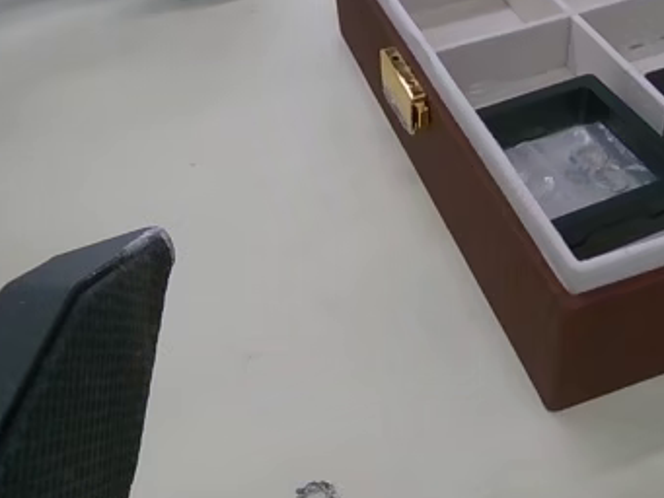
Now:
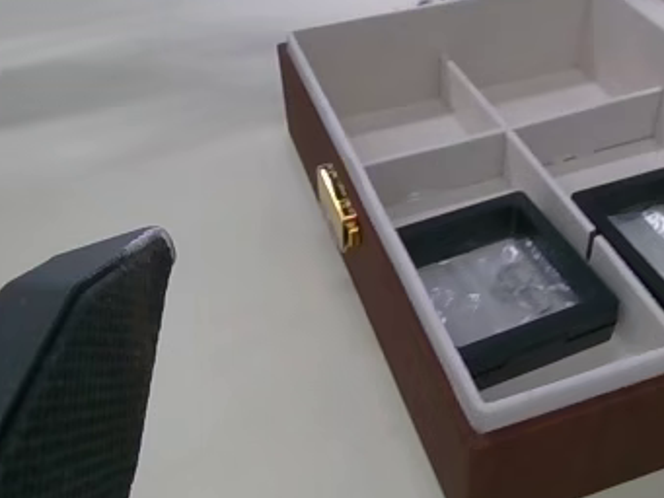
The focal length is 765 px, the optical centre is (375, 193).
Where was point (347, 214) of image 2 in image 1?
[416, 94]
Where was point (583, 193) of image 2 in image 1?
[657, 73]
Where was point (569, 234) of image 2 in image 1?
[645, 113]
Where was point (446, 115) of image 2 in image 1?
[504, 9]
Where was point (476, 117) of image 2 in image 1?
[537, 6]
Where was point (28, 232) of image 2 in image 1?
[83, 138]
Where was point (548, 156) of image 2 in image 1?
[614, 42]
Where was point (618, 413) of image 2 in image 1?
out of view
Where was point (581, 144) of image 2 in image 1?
[649, 29]
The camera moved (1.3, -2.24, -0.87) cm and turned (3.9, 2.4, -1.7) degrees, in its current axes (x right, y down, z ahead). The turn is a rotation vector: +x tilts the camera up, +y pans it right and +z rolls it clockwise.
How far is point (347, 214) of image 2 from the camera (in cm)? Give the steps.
In image 1: (416, 94)
Lens distortion: small
Without the rotation = (416, 94) rotated by (-3.9, -2.4, 1.7) degrees = (386, 147)
Parallax in y = 147 − 214 = -67 px
Pixels from centre = 147 − 193 = -46 px
Depth = (focal length × move down − pixels from centre × move ahead) / parallax = (765 × (-2.24) − (-46) × (-0.87)) / (-67) = (-1713.6 − 40.02) / (-67) = -1753.62 / (-67) = 26.2 cm
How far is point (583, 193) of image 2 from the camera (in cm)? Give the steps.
In image 1: (657, 73)
Lens distortion: small
Without the rotation = (657, 73) rotated by (-3.9, -2.4, 1.7) degrees = (622, 135)
Parallax in y = 135 − 193 = -58 px
Pixels from centre = 135 − 193 = -58 px
Depth = (focal length × move down − pixels from centre × move ahead) / parallax = (765 × (-2.24) − (-58) × (-0.87)) / (-58) = (-1713.6 − 50.46) / (-58) = -1764.06 / (-58) = 30.4 cm
